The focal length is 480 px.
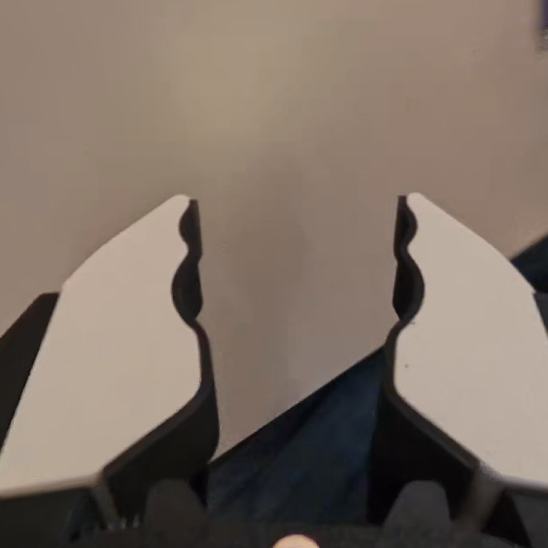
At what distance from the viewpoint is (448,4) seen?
0.30m

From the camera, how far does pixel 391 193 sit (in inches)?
11.15

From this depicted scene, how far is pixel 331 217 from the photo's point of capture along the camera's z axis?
27.6 cm

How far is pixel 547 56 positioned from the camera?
0.31m

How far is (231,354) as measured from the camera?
262 millimetres
